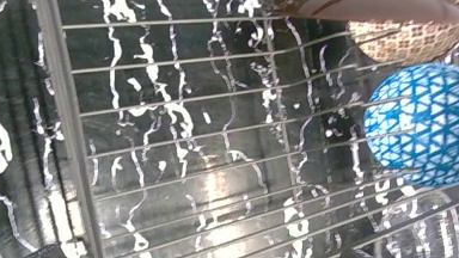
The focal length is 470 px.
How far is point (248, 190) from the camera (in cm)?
42.4
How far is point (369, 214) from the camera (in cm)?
50.6
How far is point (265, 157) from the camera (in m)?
0.434
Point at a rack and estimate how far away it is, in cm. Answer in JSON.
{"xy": [227, 176], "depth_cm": 41.3}
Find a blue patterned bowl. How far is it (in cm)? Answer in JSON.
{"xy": [440, 131], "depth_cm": 46.3}
